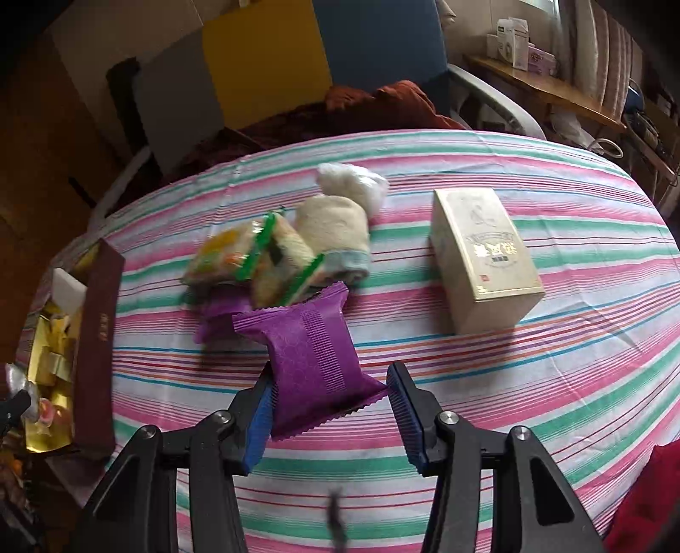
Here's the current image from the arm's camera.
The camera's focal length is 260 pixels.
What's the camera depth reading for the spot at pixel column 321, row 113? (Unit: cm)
51.7 cm
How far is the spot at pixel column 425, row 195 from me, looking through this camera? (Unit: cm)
23.8 cm
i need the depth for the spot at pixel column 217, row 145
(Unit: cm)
51.7 cm
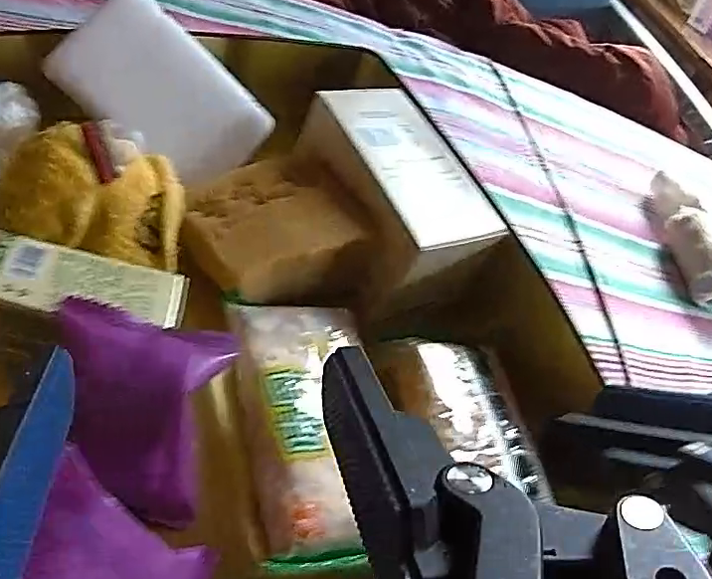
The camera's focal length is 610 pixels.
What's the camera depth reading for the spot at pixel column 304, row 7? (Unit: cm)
44.7 cm
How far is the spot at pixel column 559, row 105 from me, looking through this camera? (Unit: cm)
53.2 cm
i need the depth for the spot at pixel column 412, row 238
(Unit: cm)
23.8 cm
